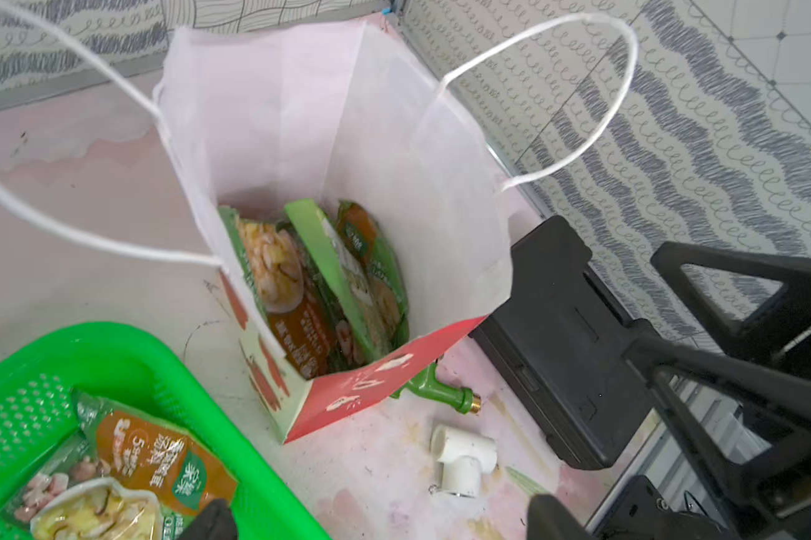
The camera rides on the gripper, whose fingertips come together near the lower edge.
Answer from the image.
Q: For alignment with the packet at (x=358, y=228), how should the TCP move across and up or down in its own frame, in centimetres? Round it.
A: 2 cm to the left, then 5 cm down
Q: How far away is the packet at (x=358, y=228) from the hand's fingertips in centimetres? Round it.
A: 32 cm
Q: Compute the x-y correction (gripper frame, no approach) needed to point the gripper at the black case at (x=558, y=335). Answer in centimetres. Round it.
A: 20 cm to the right, then 17 cm down
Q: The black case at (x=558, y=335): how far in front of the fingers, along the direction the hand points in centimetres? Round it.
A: 33 cm
